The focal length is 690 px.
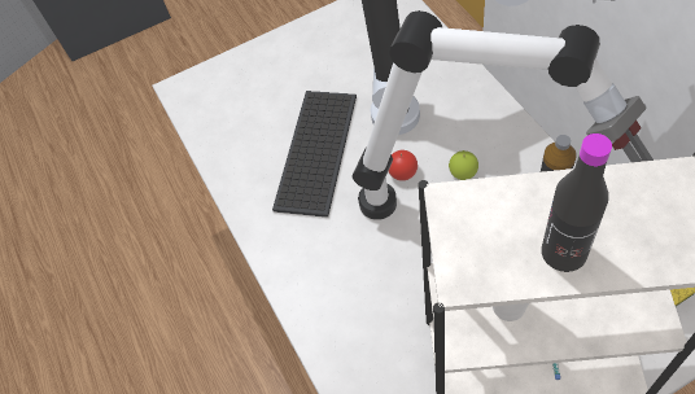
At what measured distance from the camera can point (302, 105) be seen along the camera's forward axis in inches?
68.72

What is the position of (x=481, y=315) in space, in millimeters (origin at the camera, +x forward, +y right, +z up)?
(1128, 221, -195)

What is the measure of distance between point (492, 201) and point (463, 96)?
805mm

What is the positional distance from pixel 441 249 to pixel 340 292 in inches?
22.48

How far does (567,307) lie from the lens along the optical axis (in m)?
1.117

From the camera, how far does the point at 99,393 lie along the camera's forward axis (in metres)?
2.202

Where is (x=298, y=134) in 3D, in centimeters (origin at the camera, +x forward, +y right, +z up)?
(169.7, -11.7, 15.2)

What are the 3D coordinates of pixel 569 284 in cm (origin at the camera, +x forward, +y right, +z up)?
(87.9, 28.6, -11.2)

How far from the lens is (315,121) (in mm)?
1709

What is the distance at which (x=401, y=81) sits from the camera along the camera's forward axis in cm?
115.1

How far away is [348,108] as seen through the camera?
172.0cm

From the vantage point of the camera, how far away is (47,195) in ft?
8.740

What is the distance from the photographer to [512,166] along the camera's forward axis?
1589 millimetres

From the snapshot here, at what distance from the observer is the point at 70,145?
9.140 feet
